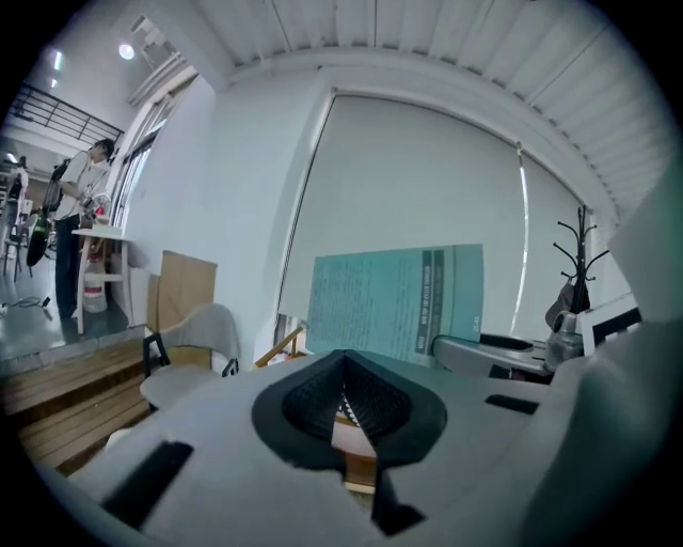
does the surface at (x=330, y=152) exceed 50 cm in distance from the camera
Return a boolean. True
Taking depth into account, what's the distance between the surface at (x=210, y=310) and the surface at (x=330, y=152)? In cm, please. Somewhere around 126.2 cm.
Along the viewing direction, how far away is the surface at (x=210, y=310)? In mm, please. About 764 mm.
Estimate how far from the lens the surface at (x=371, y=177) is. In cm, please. 92.8 cm, roughly.
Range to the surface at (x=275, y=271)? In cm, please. The depth is 91.5 cm.
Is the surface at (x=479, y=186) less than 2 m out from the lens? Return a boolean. True
